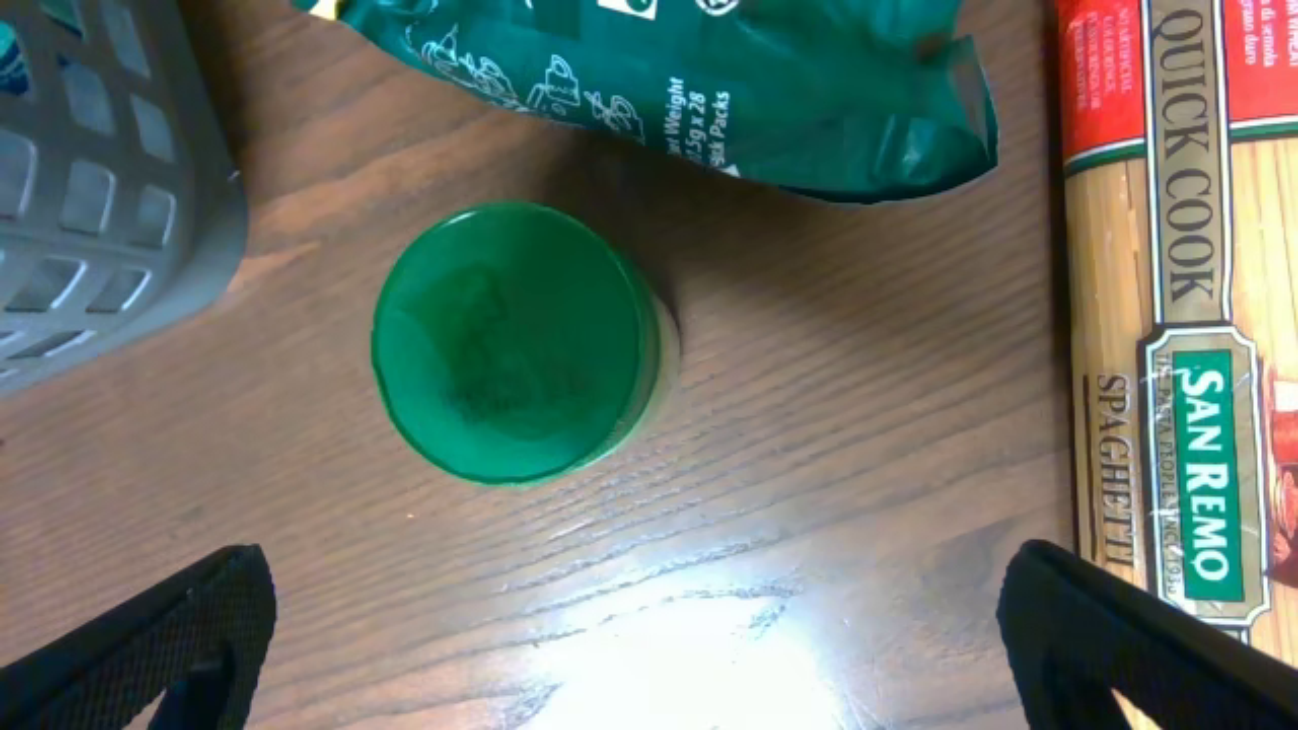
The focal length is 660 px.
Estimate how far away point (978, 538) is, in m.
0.210
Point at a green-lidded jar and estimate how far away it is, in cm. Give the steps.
Pixel: (518, 343)
Edges: (410, 244), (612, 447)
Size in the image = sqrt((612 - 410)**2 + (447 - 244)**2) = 286 px
Actual size ~ 6.7 cm
Depth = focal length * actual size / size in the image = 660 * 6.7 / 286 = 15.5 cm
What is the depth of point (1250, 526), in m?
0.170
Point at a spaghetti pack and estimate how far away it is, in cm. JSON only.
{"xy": [1187, 305], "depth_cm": 17.5}
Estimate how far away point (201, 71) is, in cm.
25.7
